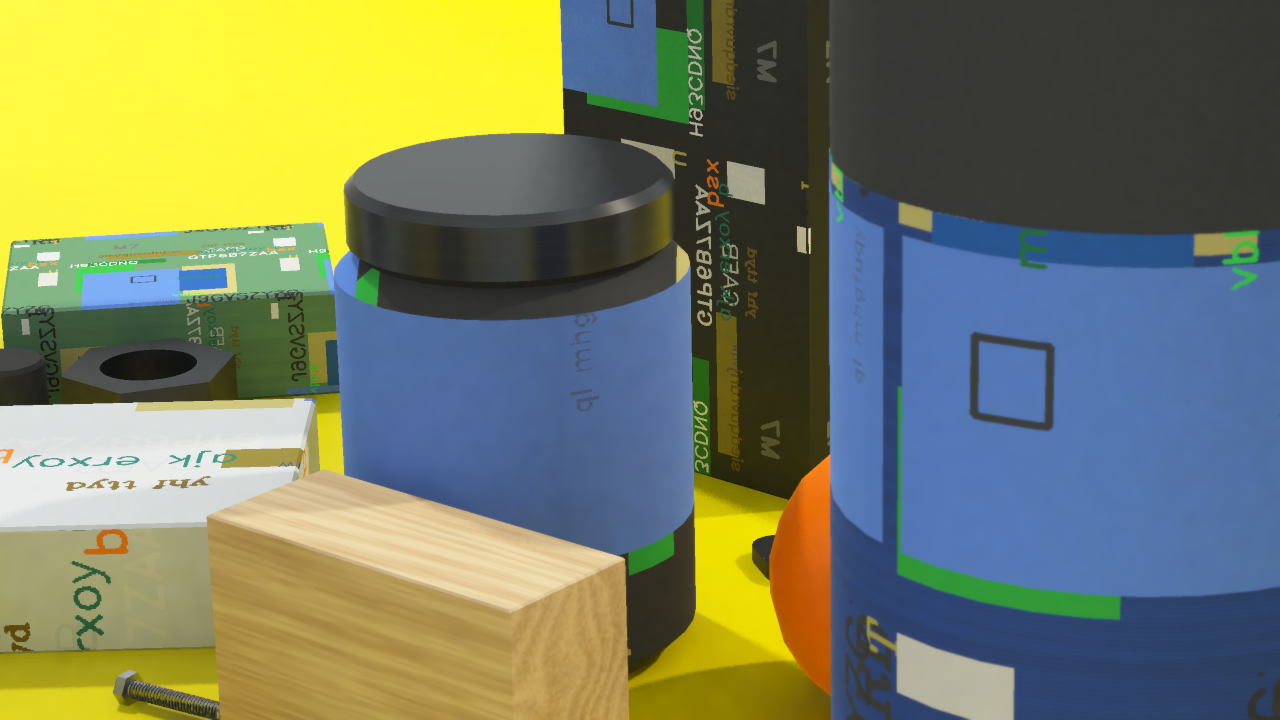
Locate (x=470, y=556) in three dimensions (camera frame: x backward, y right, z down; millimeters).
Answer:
(-611, -32, 37)

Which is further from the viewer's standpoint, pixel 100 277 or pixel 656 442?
pixel 100 277

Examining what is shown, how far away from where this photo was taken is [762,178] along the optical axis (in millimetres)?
746

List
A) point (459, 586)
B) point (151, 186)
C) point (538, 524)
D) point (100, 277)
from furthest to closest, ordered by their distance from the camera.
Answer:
1. point (151, 186)
2. point (100, 277)
3. point (538, 524)
4. point (459, 586)

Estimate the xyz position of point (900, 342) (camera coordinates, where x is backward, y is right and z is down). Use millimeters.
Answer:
(-451, 36, -2)

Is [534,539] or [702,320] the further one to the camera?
[702,320]

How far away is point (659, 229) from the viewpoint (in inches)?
25.62

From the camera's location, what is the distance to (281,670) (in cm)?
63.2

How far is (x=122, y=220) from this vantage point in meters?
1.010

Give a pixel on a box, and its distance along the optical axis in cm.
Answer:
(183, 297), 83.6 cm

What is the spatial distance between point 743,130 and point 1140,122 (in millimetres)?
328

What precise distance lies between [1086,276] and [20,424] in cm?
37.3

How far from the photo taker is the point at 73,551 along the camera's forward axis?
683 mm

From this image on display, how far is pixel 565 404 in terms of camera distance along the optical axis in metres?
0.641

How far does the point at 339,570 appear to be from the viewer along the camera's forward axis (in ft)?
2.012

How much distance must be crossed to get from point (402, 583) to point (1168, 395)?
20.8cm

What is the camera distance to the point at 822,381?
2.481 ft

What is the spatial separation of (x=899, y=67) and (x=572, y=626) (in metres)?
0.191
